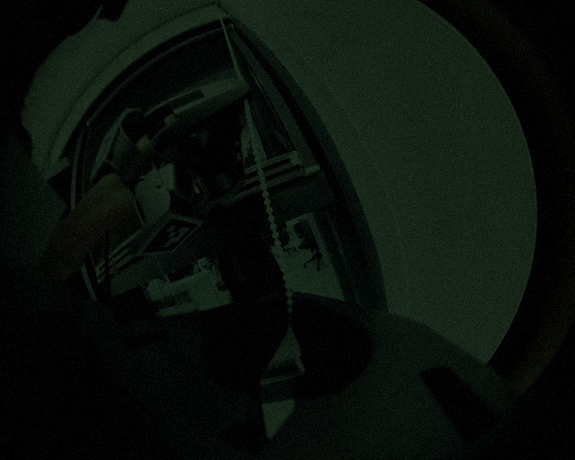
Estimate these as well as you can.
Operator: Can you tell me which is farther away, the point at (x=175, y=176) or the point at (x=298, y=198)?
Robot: the point at (x=298, y=198)
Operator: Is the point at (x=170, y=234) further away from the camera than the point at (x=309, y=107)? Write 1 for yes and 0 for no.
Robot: 0
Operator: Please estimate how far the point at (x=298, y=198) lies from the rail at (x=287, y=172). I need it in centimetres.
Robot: 5.7 cm
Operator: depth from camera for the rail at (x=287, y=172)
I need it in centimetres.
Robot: 25.7 cm
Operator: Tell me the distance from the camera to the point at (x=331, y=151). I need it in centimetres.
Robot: 22.8 cm
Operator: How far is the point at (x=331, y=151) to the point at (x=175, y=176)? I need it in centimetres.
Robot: 24.5 cm
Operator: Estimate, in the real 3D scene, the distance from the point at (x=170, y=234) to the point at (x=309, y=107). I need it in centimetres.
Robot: 31.3 cm
